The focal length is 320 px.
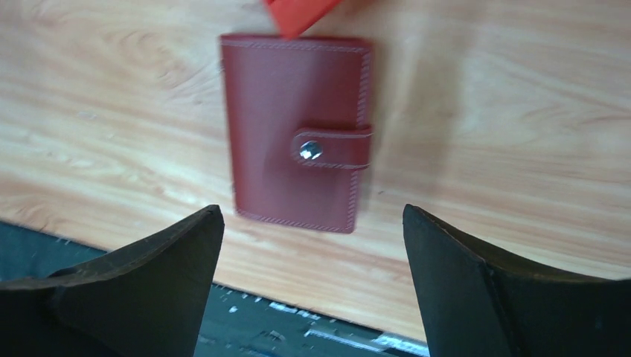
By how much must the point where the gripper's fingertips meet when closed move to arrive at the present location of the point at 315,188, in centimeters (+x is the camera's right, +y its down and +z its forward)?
(0.8, -1.2, 2.6)

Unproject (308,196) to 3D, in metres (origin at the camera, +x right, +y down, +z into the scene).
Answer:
(-0.002, 0.011, 0.179)

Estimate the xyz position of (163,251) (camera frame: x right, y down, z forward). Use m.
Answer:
(-0.043, 0.022, 0.092)

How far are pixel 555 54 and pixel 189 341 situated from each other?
193 millimetres

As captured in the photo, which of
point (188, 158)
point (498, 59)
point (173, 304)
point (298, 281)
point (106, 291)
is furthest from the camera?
point (298, 281)

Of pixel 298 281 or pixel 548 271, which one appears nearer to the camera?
pixel 548 271

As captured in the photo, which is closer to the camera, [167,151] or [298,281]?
[167,151]

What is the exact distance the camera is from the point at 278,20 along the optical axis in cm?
12.8

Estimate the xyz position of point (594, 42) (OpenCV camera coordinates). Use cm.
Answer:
(12.4, -5.9, 13.9)

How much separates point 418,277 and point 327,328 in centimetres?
15.0

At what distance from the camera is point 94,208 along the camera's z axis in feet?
0.80

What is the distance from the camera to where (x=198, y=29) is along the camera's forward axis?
0.559 feet

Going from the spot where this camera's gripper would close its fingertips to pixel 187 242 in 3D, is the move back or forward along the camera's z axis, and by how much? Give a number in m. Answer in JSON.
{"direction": "back", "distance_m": 0.041}

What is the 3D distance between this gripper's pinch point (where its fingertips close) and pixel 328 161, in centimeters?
3.3

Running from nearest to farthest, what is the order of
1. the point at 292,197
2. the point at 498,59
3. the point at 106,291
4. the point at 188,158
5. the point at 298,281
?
the point at 106,291 → the point at 498,59 → the point at 292,197 → the point at 188,158 → the point at 298,281

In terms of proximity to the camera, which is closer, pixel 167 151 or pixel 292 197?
pixel 292 197

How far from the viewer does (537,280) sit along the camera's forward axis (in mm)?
62

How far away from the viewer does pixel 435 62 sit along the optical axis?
0.15 meters

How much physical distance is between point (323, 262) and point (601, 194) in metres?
0.16

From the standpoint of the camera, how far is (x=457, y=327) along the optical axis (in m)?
0.09

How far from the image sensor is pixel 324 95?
15.5 centimetres

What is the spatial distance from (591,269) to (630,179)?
0.06 metres

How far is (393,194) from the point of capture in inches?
7.49

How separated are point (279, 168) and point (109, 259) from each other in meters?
0.10

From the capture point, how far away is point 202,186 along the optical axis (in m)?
0.22

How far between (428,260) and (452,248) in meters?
0.02

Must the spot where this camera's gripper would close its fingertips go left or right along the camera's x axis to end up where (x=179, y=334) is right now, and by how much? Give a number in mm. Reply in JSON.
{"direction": "left", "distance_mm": 37}
